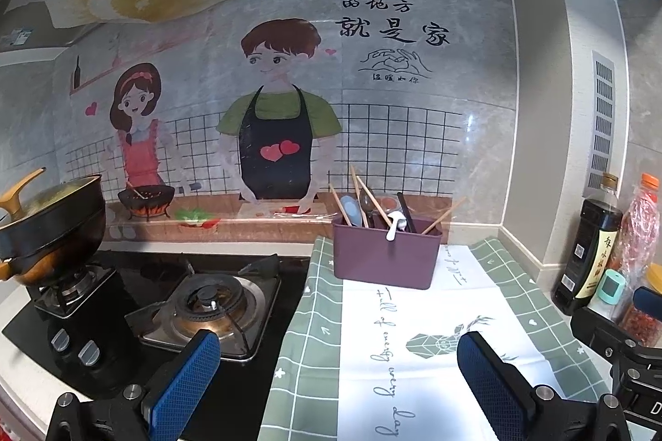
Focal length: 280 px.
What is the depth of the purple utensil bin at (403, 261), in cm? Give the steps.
Real size: about 17.9 cm
Edge pixels: (333, 243), (437, 256)
Apparent size = sqrt((437 - 333)^2 + (256 - 243)^2) = 105 px
Depth = focal length * real size / apparent size = 280 * 17.9 / 105 = 47.7 cm
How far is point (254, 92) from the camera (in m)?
0.507
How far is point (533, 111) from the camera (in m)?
0.430
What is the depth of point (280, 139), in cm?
55.4
